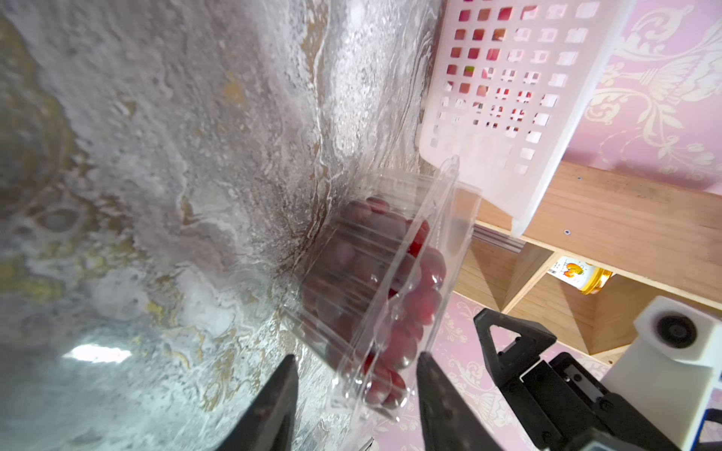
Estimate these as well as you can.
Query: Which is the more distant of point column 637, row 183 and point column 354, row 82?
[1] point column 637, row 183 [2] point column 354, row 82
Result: [1] point column 637, row 183
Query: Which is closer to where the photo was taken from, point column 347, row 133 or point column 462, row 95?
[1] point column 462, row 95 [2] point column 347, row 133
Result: [2] point column 347, row 133
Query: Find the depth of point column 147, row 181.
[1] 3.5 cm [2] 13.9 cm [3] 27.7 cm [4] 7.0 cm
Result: [4] 7.0 cm
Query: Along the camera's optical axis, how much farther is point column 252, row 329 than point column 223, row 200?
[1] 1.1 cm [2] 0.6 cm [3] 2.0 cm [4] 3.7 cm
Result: [4] 3.7 cm
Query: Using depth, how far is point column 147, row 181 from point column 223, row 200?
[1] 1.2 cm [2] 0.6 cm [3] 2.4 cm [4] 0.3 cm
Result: [3] 2.4 cm
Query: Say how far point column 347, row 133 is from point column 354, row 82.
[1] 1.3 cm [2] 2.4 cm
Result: [2] 2.4 cm
